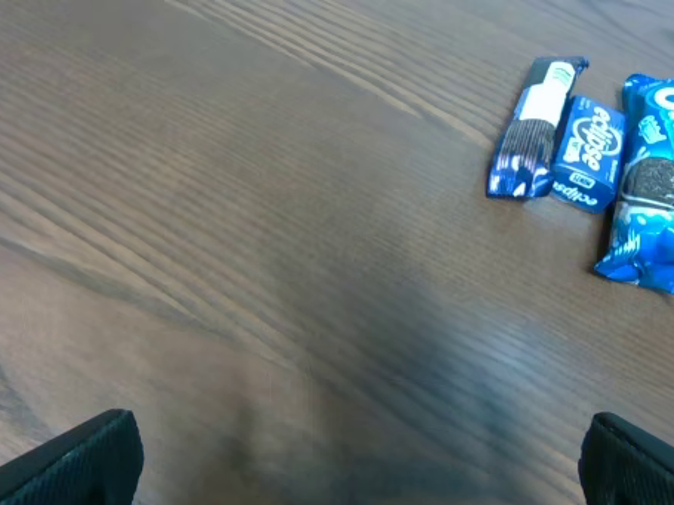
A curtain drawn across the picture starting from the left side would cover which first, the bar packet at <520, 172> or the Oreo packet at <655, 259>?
the bar packet

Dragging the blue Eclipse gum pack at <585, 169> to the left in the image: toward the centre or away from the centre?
toward the centre

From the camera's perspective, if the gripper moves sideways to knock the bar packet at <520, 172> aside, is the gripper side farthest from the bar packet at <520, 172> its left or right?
left

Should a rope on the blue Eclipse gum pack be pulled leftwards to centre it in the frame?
yes

